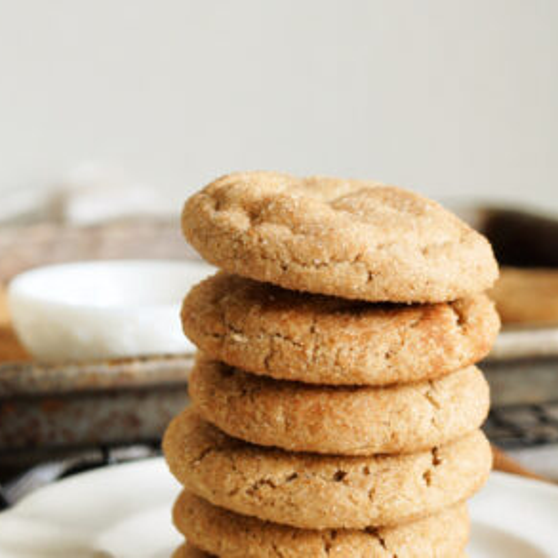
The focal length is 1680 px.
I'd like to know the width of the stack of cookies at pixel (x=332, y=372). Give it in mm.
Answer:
Around 92 millimetres
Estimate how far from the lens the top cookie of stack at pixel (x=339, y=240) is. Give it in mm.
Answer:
Around 397 millimetres
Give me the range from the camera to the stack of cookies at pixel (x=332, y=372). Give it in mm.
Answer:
Around 401 millimetres
